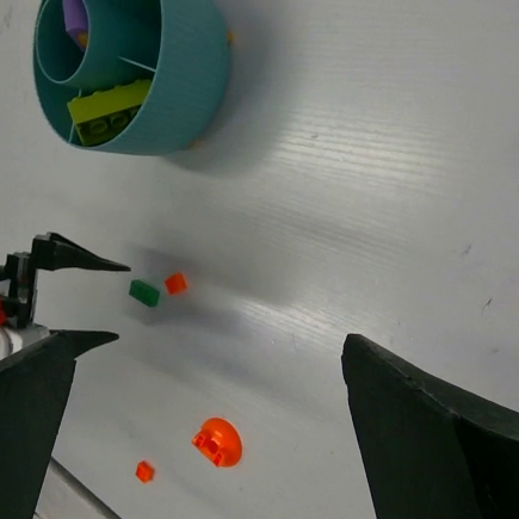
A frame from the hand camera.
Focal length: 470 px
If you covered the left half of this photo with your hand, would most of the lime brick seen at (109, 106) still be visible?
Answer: No
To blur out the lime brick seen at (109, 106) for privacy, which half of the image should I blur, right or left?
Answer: Left
